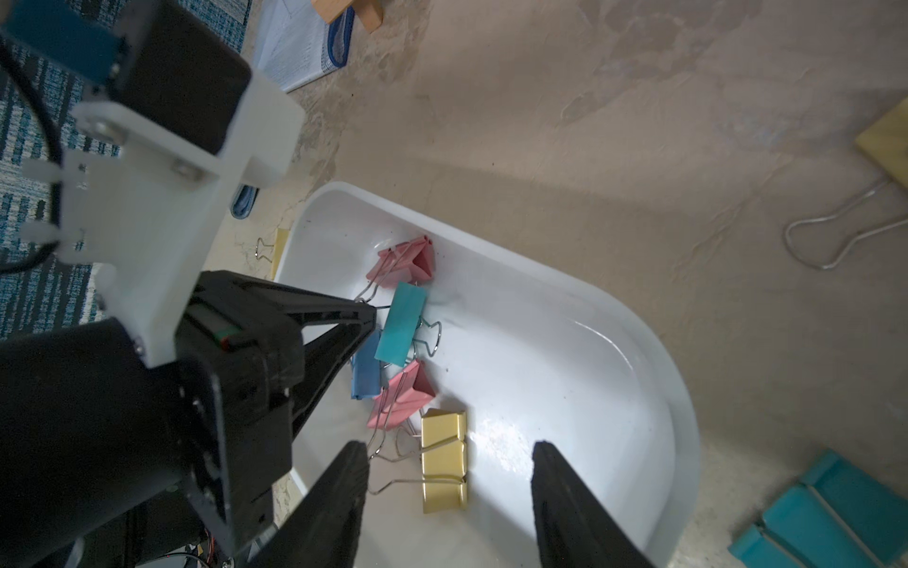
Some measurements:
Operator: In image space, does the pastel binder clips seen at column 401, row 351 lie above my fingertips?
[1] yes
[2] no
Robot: [1]
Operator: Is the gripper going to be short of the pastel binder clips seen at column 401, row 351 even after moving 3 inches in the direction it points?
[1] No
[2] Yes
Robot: [2]
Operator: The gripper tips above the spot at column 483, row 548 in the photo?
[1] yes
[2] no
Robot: [1]
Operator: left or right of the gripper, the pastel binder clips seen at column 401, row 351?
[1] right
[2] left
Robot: [2]
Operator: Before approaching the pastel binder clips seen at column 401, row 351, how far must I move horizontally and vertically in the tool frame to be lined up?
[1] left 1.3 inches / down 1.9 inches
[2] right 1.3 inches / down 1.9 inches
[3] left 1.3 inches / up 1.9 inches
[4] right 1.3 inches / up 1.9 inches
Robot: [1]
